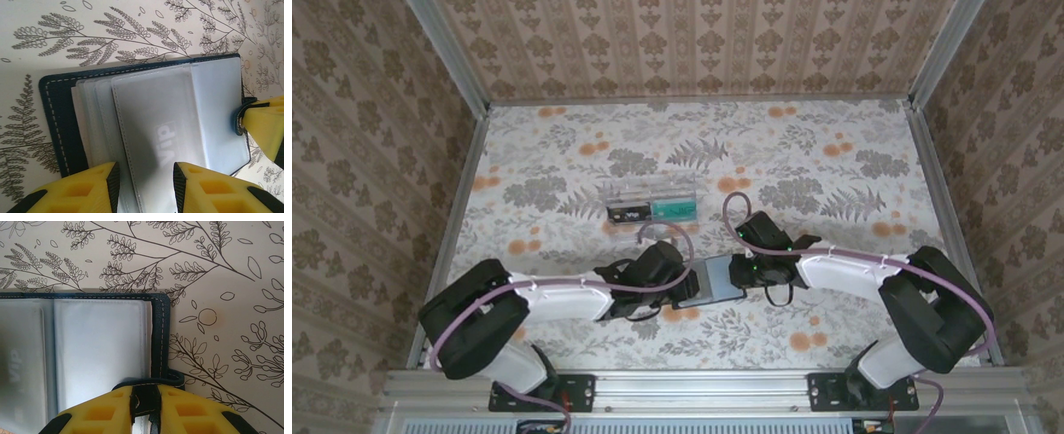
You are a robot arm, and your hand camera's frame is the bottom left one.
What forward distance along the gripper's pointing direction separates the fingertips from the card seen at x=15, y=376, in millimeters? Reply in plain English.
Only counting the approach direction, the card seen at x=15, y=376 is forward of the fingertip plane by 25mm.
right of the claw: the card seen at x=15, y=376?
No
